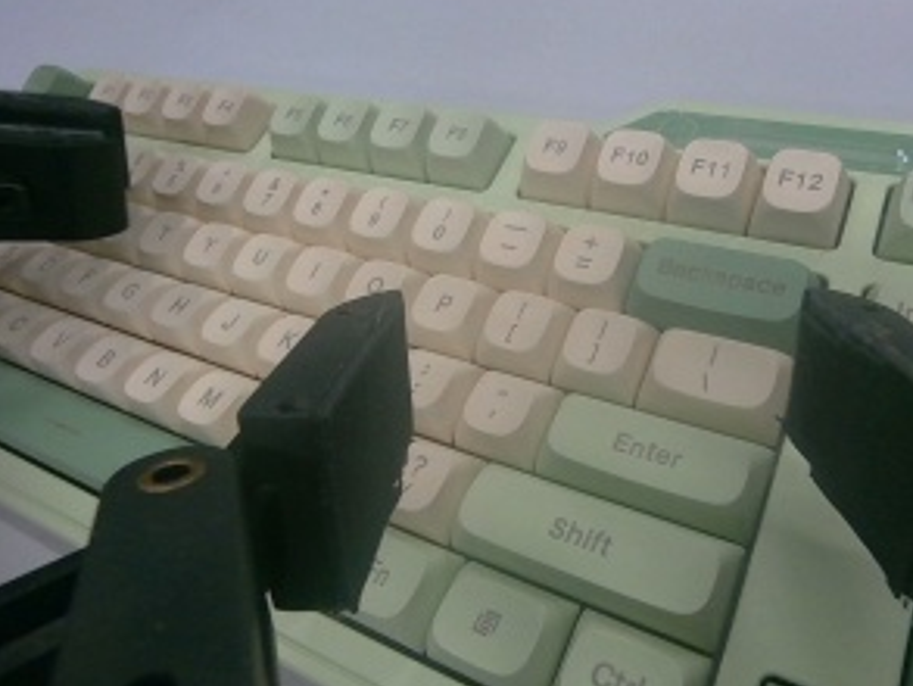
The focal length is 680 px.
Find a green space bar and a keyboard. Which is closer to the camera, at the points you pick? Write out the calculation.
Green space bar: pixel (42, 419), depth ~ 16.1 cm
Keyboard: pixel (624, 569), depth ~ 11.2 cm
Compare the depths: 11.2 < 16.1
Answer: keyboard
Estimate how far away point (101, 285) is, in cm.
18.2
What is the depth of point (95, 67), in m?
0.330
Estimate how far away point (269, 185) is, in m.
0.183
